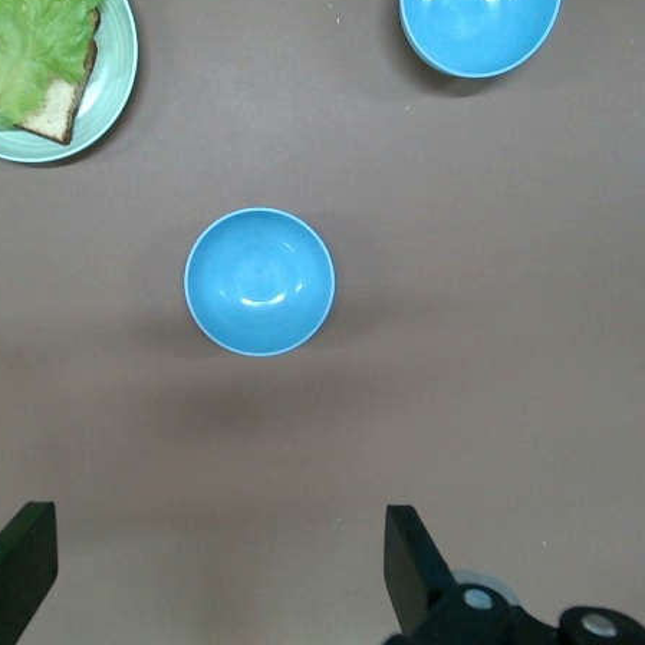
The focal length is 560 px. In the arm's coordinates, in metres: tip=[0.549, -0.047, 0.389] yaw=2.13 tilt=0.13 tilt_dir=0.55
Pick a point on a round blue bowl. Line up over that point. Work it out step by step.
Round blue bowl: pixel (260, 280)
Where the gripper would land: (248, 285)
Offset right in the picture ~ 0.012 m
Offset up in the picture ~ 0.004 m
Picture right, in the arm's axes = (cos(yaw), sin(yaw)) = (cos(2.13), sin(2.13)) = (-0.531, 0.848)
Picture up, in the arm's axes = (-sin(yaw), cos(yaw)) = (-0.848, -0.531)
Move = offset right * picture right + offset up * picture up = 0.012 * (-0.531, 0.848) + 0.004 * (-0.848, -0.531) = (-0.010, 0.008) m
Goal = tip + move = (0.549, -0.047) + (-0.010, 0.008) = (0.539, -0.039) m
Distance to move = sqrt((-0.010)**2 + 0.008**2) = 0.013 m
Already lined up (within 0.02 m)? 0.013 < 0.02, so yes
